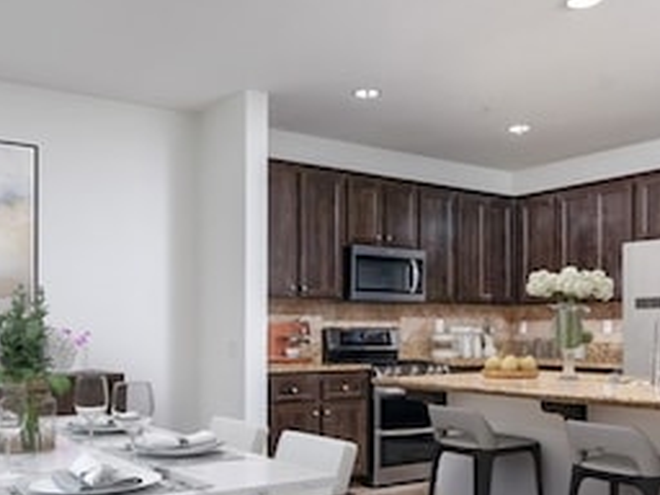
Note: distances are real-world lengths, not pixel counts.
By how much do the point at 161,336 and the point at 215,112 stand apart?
1639 millimetres

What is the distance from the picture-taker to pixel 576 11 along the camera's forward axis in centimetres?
383

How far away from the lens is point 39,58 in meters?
4.40

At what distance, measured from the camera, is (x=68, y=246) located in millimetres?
4932

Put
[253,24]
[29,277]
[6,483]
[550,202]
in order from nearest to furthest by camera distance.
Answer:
[6,483] < [253,24] < [29,277] < [550,202]

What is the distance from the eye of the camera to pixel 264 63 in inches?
177

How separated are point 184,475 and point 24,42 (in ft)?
9.98

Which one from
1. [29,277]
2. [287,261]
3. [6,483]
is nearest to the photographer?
[6,483]

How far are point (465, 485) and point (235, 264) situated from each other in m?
2.06

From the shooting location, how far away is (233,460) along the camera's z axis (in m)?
2.31

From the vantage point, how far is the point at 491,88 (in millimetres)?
5004

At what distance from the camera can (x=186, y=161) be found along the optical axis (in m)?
5.54

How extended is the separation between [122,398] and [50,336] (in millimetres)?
1931

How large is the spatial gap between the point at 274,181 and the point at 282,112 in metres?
0.52

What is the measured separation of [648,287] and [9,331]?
16.4 ft

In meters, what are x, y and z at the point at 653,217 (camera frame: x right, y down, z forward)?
(2.58, -0.21, 6.15)

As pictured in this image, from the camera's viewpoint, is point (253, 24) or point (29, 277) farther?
point (29, 277)

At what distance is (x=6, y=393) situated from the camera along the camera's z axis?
7.43 ft

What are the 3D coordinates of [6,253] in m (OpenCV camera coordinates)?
(-2.06, 0.05, 4.66)

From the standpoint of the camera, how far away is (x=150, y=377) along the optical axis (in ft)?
17.0

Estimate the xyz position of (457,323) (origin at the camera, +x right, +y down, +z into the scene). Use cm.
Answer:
(120, 75, 713)

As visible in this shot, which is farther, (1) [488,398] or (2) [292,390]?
(2) [292,390]

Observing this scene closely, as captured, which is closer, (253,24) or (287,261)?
(253,24)
